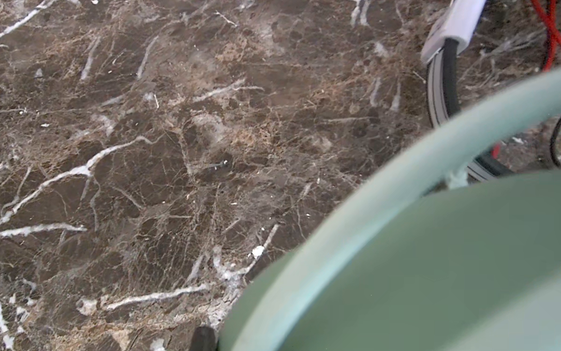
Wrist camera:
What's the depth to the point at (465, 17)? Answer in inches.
8.7 in
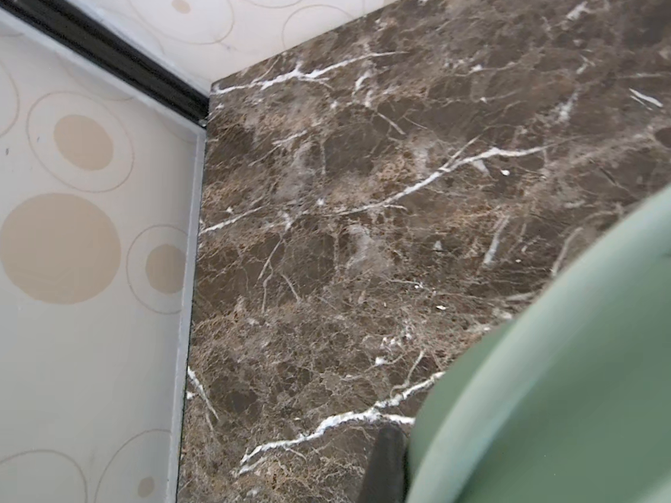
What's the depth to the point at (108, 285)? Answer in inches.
19.2 in
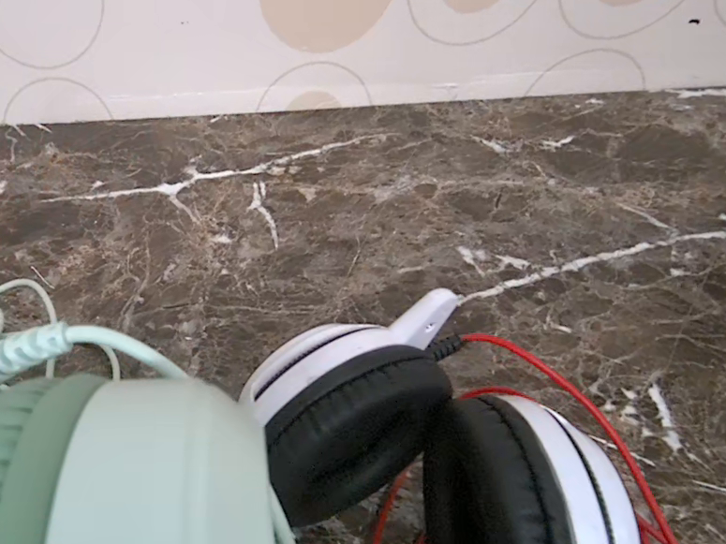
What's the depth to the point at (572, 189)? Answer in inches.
21.1 in
